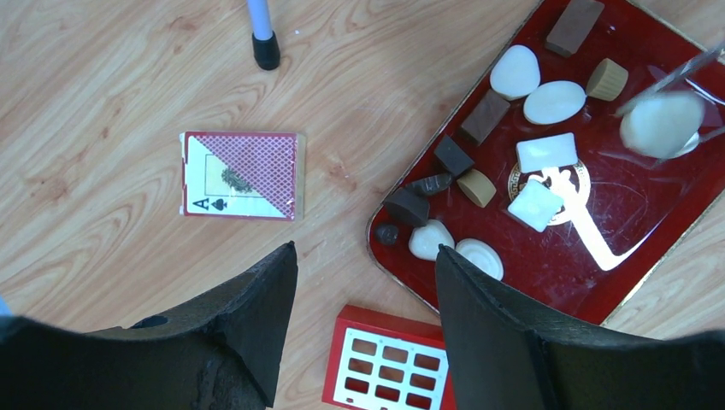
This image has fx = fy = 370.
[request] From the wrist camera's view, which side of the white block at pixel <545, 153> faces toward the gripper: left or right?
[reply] left
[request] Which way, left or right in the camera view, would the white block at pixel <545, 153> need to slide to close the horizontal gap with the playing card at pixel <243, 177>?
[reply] left
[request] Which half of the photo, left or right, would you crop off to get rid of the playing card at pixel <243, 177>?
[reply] left
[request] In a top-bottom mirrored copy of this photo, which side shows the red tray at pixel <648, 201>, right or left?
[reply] right
